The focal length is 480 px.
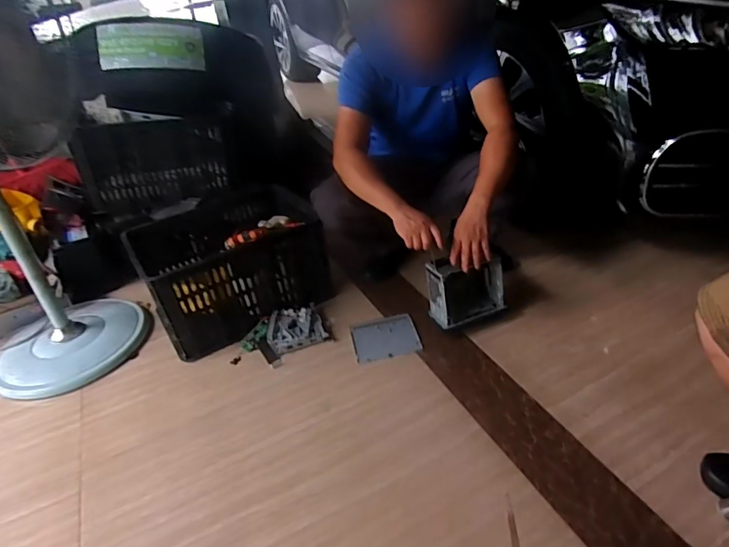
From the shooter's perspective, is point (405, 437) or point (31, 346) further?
point (31, 346)

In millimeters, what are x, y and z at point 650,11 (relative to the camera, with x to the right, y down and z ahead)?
(768, -703, 1226)

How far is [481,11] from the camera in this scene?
6.137 ft

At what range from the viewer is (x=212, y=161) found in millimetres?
1805

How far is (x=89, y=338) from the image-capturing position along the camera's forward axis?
156.9cm

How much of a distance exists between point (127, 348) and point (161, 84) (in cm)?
92.8

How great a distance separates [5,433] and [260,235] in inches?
33.33

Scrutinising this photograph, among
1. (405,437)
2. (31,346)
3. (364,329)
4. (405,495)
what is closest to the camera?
(405,495)

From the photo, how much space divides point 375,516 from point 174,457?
0.512 meters

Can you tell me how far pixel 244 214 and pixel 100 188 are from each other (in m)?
0.562

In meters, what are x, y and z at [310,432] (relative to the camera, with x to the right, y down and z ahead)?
(-0.123, 0.371, 1.129)

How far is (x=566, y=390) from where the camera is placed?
1198 mm

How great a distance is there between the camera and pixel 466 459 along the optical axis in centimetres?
99.2

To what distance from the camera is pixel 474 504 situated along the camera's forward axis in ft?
2.965

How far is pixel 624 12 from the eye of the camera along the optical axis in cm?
126.6

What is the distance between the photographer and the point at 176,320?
53.37 inches

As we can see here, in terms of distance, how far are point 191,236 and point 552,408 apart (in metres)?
1.373

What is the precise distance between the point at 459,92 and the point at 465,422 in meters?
0.937

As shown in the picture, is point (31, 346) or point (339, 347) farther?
point (31, 346)

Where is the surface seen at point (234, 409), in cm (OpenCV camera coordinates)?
(-32.8, 34.9, 125.3)

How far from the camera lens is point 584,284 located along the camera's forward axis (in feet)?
5.135

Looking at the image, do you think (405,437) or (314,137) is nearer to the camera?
(405,437)

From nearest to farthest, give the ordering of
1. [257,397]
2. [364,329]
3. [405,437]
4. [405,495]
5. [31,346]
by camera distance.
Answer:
[405,495]
[405,437]
[257,397]
[364,329]
[31,346]
